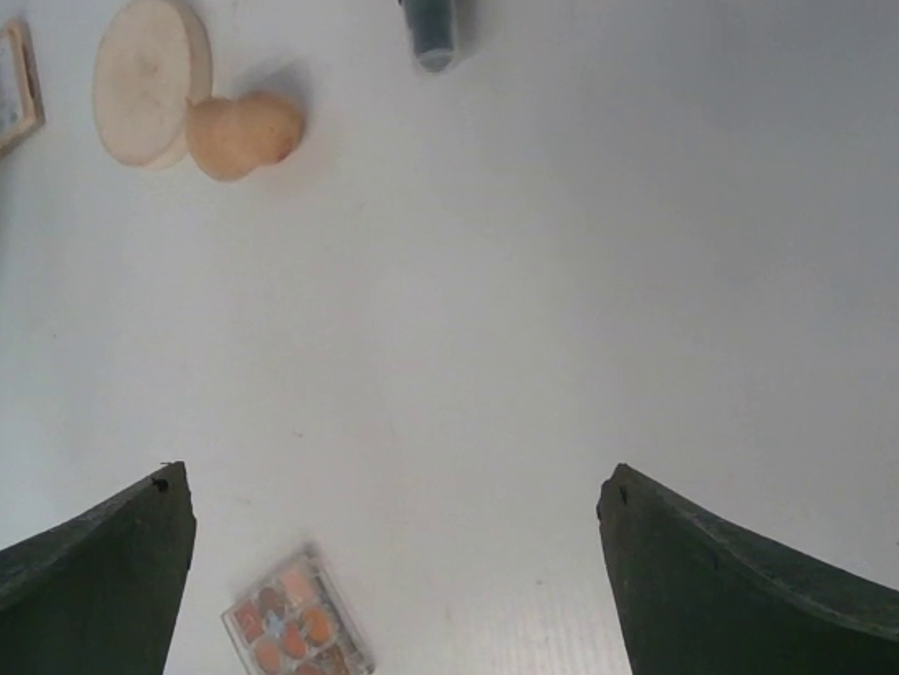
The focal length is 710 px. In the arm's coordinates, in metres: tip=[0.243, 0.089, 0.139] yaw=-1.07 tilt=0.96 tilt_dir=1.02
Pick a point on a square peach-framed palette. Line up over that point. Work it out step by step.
Square peach-framed palette: at (288, 624)
Where the gripper would land: (612, 412)
Gap right in the picture: about -0.157 m
Gap up in the picture: about -0.117 m
Picture right, in the arm's axes = (cos(yaw), sin(yaw)) = (cos(-1.07), sin(-1.07)) = (0.480, -0.877)
Picture up, in the arm's axes = (-sin(yaw), cos(yaw)) = (0.877, 0.480)
Move = gap right * picture right + gap up * picture up = -0.157 * (0.480, -0.877) + (-0.117) * (0.877, 0.480) = (-0.178, 0.082) m
Goal = tip + move = (0.243, 0.089) + (-0.178, 0.082) = (0.065, 0.171) m
Distance to move = sqrt((-0.178)^2 + 0.082^2) = 0.196 m
Lined up before the move (within 0.02 m)? 0.196 >= 0.02, so no
